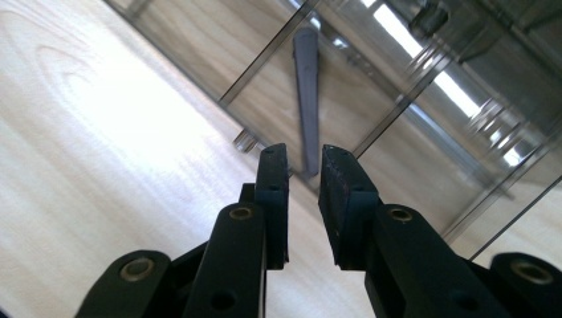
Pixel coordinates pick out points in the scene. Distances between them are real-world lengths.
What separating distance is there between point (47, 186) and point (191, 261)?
16.0cm

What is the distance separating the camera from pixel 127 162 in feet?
0.560

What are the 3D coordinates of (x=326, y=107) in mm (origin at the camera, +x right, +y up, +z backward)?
(26, 29, -164)

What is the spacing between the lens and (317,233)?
0.171 m

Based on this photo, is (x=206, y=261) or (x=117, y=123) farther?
(x=117, y=123)

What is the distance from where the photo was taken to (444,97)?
0.161 metres

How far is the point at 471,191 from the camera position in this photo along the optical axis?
0.541 feet

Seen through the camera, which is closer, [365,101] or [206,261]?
[206,261]

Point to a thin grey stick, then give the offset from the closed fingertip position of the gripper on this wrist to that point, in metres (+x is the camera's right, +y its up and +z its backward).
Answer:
[306, 93], offset (0.006, 0.043, -0.050)

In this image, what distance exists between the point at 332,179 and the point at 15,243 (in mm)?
206

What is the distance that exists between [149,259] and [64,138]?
0.499 feet

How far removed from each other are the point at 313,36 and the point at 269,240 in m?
0.122

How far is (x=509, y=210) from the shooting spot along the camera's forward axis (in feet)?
0.542

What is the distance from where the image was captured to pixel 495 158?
0.534 ft

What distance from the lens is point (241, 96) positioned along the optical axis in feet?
0.542

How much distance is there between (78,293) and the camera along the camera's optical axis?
177 mm

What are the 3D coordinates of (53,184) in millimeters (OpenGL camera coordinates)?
(-137, -16, -173)
